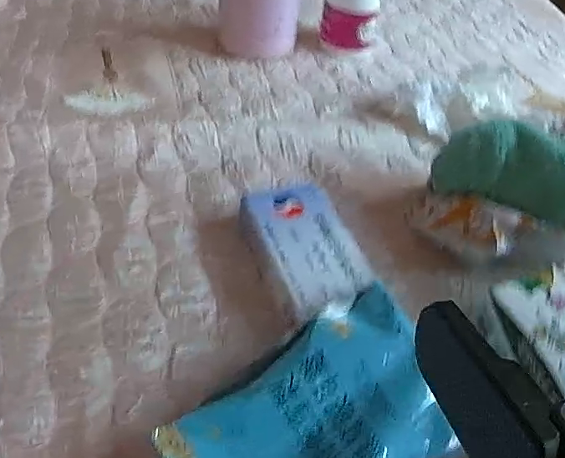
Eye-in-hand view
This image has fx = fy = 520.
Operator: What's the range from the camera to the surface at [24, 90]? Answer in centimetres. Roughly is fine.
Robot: 36
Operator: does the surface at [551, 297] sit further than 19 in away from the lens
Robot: No.
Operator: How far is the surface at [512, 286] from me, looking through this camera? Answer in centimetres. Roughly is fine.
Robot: 23
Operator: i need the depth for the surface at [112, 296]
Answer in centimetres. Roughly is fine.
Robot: 25
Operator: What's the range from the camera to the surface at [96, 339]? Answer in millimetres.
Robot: 234
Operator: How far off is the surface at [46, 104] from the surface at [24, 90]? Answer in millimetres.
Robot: 32
